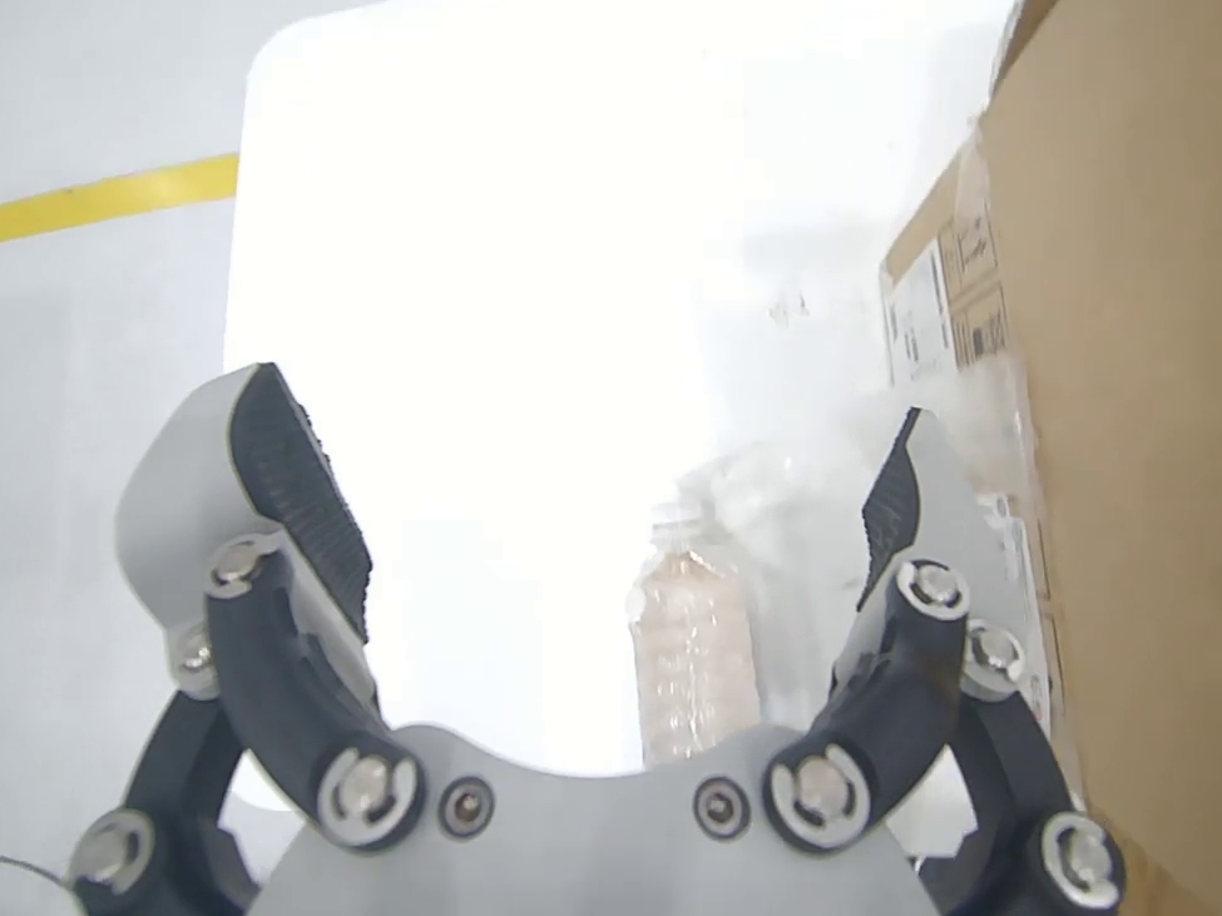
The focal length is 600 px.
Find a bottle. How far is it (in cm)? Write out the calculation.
Location: (691, 643)
Opposite edges: (633, 635), (749, 624)
Apparent size = √((749 - 633)² + (635 - 624)²) = 117 px
True size ≈ 6.4 cm
Depth = focal length · true size / apparent size = 600 · 6.4 / 117 = 32.8 cm
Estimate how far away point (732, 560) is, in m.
0.356
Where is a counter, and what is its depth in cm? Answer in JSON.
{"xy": [524, 217], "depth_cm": 42.0}
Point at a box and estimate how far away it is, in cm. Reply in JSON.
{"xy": [1198, 343], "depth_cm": 12.1}
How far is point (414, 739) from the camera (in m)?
0.066
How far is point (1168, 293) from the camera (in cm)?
12.9
